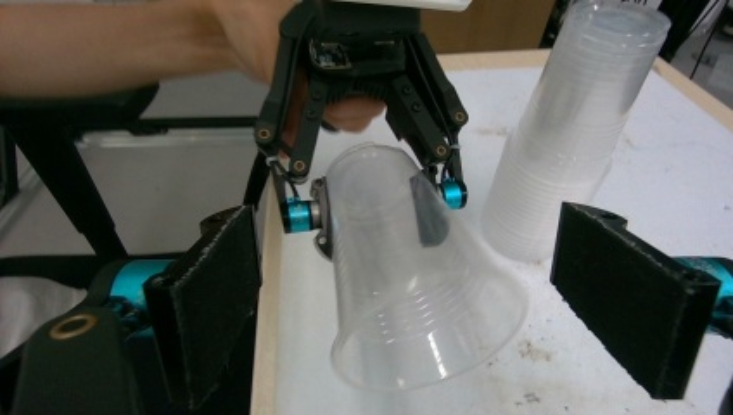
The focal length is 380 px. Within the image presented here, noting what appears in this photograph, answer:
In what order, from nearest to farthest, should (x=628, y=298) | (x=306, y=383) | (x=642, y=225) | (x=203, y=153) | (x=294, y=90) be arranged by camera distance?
(x=628, y=298), (x=294, y=90), (x=306, y=383), (x=642, y=225), (x=203, y=153)

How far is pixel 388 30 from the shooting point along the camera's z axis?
18.6 cm

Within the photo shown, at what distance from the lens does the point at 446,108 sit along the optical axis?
19.9cm

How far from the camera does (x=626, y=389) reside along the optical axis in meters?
0.239

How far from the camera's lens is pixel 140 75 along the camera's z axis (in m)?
0.304

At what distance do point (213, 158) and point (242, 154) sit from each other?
0.355 feet

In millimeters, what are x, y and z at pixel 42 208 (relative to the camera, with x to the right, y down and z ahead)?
(-1026, 4, 1182)

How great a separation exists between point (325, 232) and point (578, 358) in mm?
202

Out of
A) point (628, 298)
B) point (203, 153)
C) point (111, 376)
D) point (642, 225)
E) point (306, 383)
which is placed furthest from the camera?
point (203, 153)

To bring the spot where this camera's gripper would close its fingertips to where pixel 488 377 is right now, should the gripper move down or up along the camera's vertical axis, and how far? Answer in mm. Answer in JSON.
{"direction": "down", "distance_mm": 106}

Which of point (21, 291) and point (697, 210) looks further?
point (21, 291)

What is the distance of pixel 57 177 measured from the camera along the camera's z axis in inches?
19.65

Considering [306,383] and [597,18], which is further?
[306,383]

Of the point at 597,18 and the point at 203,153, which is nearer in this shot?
the point at 597,18

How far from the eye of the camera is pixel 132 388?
0.047 meters

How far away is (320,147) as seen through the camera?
1.315ft

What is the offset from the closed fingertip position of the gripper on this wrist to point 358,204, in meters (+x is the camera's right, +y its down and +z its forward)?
(-0.012, -0.007, 0.045)

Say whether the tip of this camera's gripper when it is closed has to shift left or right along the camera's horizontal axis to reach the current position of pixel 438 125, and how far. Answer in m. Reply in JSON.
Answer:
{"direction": "right", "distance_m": 0.031}

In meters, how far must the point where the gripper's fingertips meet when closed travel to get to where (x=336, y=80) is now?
0.114

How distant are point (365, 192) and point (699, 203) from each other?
36.4cm

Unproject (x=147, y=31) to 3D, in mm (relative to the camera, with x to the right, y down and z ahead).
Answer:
(-162, -130, 278)

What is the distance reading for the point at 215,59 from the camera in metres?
0.287

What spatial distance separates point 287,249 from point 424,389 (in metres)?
0.152

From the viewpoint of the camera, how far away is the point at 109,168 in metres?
1.360

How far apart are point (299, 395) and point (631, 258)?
221 mm

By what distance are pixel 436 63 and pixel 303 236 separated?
185 mm

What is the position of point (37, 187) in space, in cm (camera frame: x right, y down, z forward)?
(-109.4, -6.5, 124.1)
